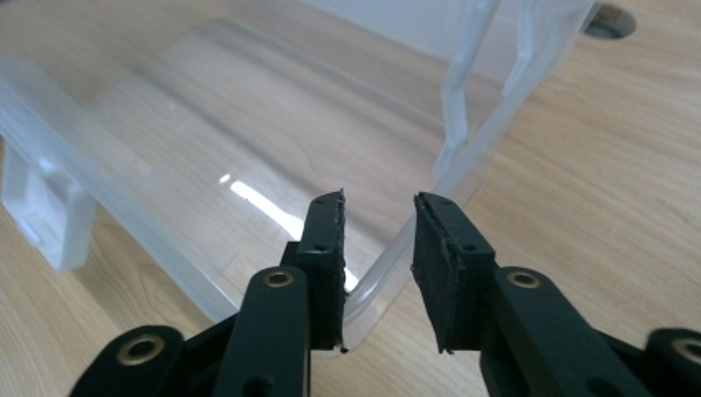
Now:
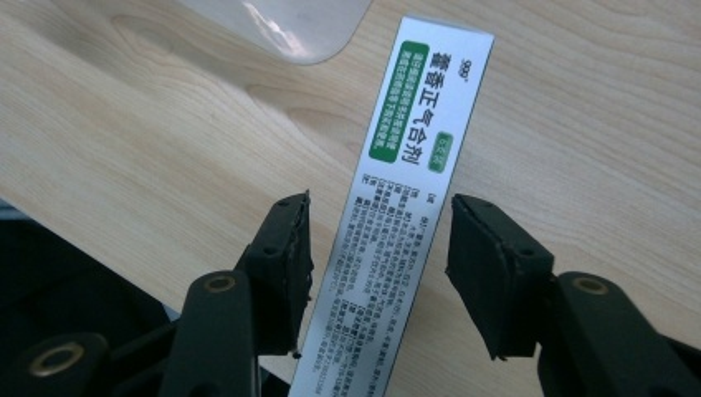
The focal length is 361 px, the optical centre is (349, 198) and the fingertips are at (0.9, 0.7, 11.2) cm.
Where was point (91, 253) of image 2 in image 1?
out of view
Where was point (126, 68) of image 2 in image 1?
[133, 319]
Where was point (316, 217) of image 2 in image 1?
out of view
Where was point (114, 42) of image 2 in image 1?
[133, 289]
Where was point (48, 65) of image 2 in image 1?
[59, 299]
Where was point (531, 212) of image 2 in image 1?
out of view
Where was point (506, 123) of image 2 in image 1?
out of view
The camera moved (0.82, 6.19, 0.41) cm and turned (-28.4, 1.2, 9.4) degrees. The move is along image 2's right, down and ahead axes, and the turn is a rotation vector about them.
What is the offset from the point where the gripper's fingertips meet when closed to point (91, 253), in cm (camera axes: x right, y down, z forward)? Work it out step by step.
Match in image 1: out of view, so can't triangulate
Depth ≈ 21.5 cm
Right of the camera ≈ -15.6 cm
Down from the camera ≈ 3.4 cm
Offset = (right, down, depth) − fingertips = (-15.6, 3.4, 21.5) − (0.9, 0.7, 11.2) = (-16.5, 2.7, 10.3) cm
Between the fingers? no
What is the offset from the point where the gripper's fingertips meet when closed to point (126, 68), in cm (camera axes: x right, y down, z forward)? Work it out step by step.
Match in image 1: (133, 319)
Lens distortion: small
With the camera's turn undone = (133, 319) rotated by (28.4, -1.2, -9.4) degrees = (143, 169)
Disparity in y = 169 − 68 = 101 px
Pixels from centre = 169 − 198 = -29 px
Depth = (focal length × move down − pixels from centre × move ahead) ÷ disparity = (361 × 6.19 − (-29) × 0.41) ÷ 101 = (2234.59 − (-11.89)) ÷ 101 = 2246.48 ÷ 101 = 22.2 cm
Right of the camera ≈ -13.9 cm
Down from the camera ≈ -8.1 cm
Offset = (right, down, depth) − fingertips = (-13.9, -8.1, 22.2) − (0.9, 0.7, 11.2) = (-14.8, -8.8, 11.0) cm
Between the fingers? no
